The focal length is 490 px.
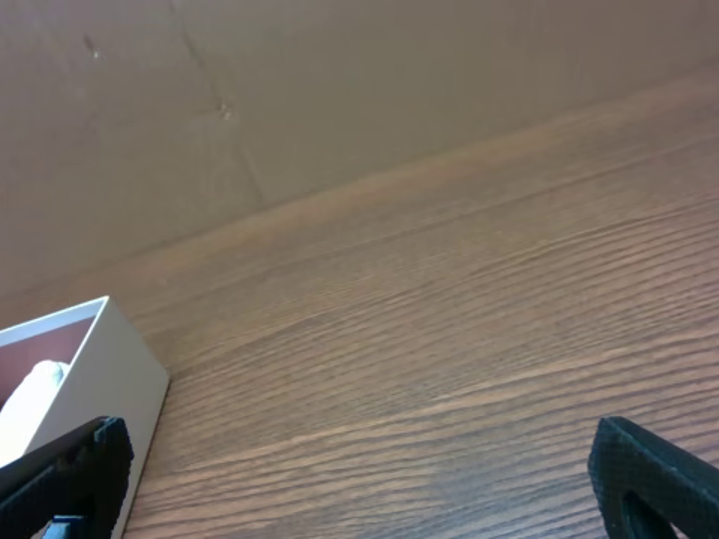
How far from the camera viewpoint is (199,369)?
15.90 inches

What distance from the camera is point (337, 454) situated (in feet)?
0.971

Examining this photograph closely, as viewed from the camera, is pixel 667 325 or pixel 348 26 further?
pixel 348 26

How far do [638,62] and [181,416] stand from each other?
0.620 meters

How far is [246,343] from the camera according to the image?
0.413 meters

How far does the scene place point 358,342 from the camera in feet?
1.222

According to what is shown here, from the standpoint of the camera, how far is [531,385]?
0.962 ft

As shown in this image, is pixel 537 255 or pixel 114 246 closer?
pixel 537 255

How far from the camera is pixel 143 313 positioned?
1.670 feet

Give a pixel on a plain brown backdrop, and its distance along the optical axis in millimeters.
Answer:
[328, 90], 558 millimeters

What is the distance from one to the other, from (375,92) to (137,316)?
36.3cm

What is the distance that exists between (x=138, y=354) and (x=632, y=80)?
61.6 cm

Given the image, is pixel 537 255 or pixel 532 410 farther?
pixel 537 255

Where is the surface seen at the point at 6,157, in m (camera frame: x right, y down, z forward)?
(-0.418, -0.132, 0.565)

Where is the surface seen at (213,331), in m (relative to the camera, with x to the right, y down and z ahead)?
(-0.134, 0.057, 0.443)

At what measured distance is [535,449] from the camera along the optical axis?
10.24 inches

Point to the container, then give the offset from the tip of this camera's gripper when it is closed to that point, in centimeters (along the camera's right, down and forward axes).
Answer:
[126,381], offset (-16.6, 4.6, 25.1)

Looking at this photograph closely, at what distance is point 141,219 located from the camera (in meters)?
0.624

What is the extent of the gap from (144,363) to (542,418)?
0.288 meters
